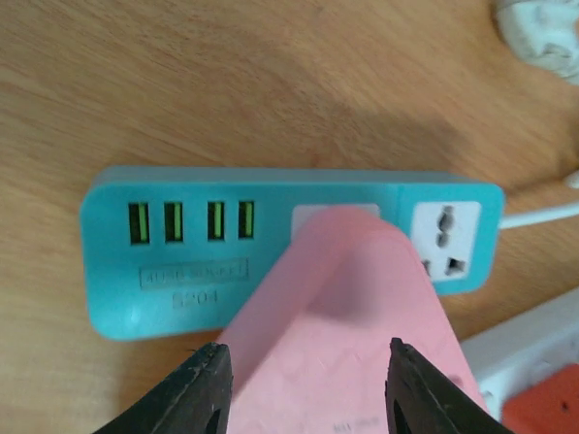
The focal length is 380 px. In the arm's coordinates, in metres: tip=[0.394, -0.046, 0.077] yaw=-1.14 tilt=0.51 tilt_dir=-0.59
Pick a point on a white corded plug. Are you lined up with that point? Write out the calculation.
White corded plug: at (537, 28)
Spot straight below the gripper: (295, 349)
Error right in the picture ≈ 0.128 m
Error up in the picture ≈ 0.105 m
Picture right, in the arm's axes = (cos(yaw), sin(yaw)) = (cos(-1.14), sin(-1.14)) = (0.418, -0.909)
Picture up, in the arm's axes = (-sin(yaw), cos(yaw)) = (0.909, 0.418)
Move = error right × picture right + error up × picture up = 0.128 × (0.418, -0.909) + 0.105 × (0.909, 0.418) = (0.149, -0.072) m
New position = tip + move = (0.394, -0.046) + (0.149, -0.072) = (0.543, -0.118) m
Distance to move = √(0.149² + (-0.072)²) = 0.165 m
Lined up (within 0.02 m)? 0.165 ≥ 0.02, so no
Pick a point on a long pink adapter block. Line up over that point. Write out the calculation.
Long pink adapter block: at (348, 288)
Spot straight below the gripper: (295, 349)
Error right in the picture ≈ 0.016 m
Error up in the picture ≈ 0.015 m
Picture right, in the arm's axes = (cos(yaw), sin(yaw)) = (cos(-1.14), sin(-1.14)) = (0.418, -0.909)
Picture up, in the arm's axes = (-sin(yaw), cos(yaw)) = (0.909, 0.418)
Move = error right × picture right + error up × picture up = 0.016 × (0.418, -0.909) + 0.015 × (0.909, 0.418) = (0.020, -0.008) m
New position = tip + move = (0.394, -0.046) + (0.020, -0.008) = (0.414, -0.054) m
Distance to move = √(0.020² + (-0.008)²) = 0.022 m
Already lined up (within 0.02 m)? 0.022 ≥ 0.02, so no
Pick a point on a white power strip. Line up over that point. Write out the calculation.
White power strip: at (518, 353)
Spot straight below the gripper: (295, 349)
Error right in the picture ≈ 0.136 m
Error up in the picture ≈ -0.048 m
Picture right, in the arm's axes = (cos(yaw), sin(yaw)) = (cos(-1.14), sin(-1.14)) = (0.418, -0.909)
Picture up, in the arm's axes = (-sin(yaw), cos(yaw)) = (0.909, 0.418)
Move = error right × picture right + error up × picture up = 0.136 × (0.418, -0.909) + (-0.048) × (0.909, 0.418) = (0.013, -0.144) m
New position = tip + move = (0.394, -0.046) + (0.013, -0.144) = (0.407, -0.190) m
Distance to move = √(0.013² + (-0.144)²) = 0.145 m
Already lined up (within 0.02 m)? 0.145 ≥ 0.02, so no
